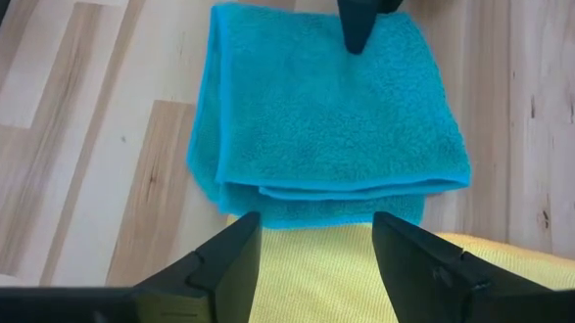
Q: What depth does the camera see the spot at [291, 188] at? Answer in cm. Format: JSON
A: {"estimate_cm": 18.0}
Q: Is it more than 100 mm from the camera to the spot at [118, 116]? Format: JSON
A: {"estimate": true}
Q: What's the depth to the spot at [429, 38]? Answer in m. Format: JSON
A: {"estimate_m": 0.241}
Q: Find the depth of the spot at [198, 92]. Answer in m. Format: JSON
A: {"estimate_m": 0.236}
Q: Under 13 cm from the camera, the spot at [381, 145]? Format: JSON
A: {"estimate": false}
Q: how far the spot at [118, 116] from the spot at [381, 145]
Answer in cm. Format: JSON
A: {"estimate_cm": 18.6}
